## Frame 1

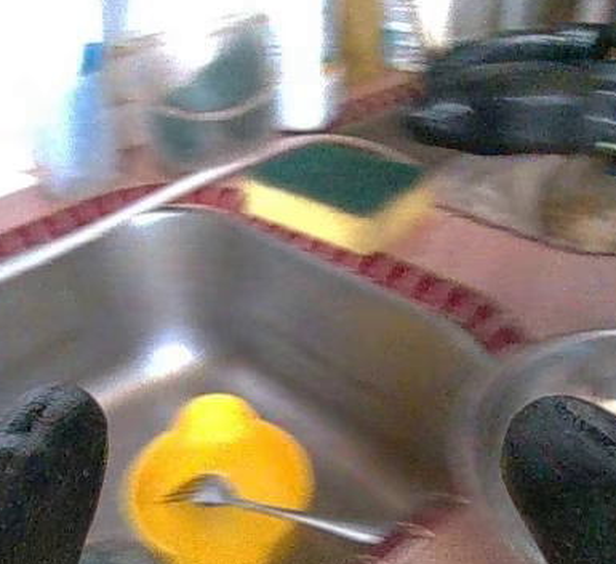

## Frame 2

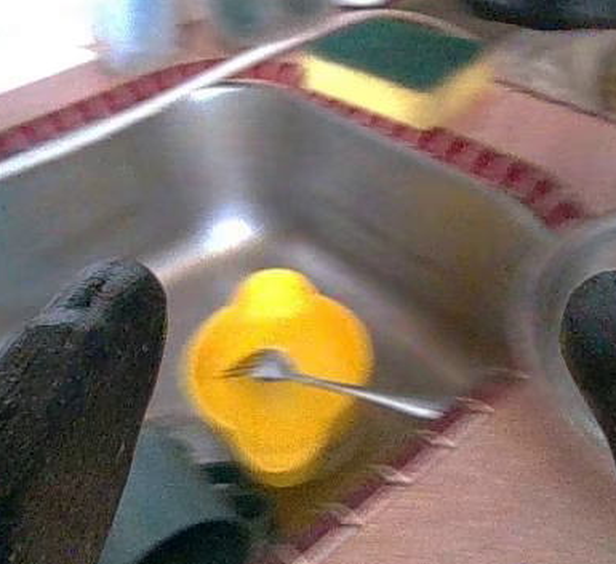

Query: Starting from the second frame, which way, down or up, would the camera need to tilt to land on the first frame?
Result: up
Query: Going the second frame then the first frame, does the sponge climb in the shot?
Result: no
